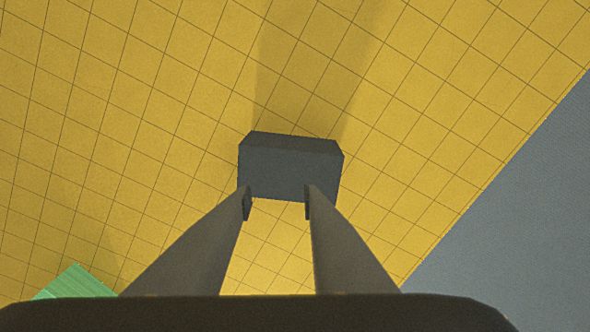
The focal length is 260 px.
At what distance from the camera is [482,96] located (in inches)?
10.96

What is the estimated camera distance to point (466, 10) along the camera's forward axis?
0.252 metres

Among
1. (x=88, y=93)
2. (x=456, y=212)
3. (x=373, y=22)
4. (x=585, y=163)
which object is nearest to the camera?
(x=373, y=22)

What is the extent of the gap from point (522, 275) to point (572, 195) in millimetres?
395

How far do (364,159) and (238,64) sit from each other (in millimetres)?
174

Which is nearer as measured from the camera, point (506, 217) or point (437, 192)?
point (437, 192)

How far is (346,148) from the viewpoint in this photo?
0.983 ft

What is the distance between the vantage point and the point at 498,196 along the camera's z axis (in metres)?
1.016

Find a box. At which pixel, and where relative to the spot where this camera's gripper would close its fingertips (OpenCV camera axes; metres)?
(289, 166), offset (0.003, -0.013, 0.112)

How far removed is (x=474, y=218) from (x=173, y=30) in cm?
120.4

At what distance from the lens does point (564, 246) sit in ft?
3.562

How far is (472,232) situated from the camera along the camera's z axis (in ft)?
3.515

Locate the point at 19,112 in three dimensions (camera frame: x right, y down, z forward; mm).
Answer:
(-309, -60, 292)

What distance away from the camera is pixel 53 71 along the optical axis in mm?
277

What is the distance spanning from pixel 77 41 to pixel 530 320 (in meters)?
1.843

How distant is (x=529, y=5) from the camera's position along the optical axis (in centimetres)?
25.0

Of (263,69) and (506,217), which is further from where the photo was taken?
(506,217)

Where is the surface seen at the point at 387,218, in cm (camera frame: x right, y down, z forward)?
(11.7, 6.6, 32.9)
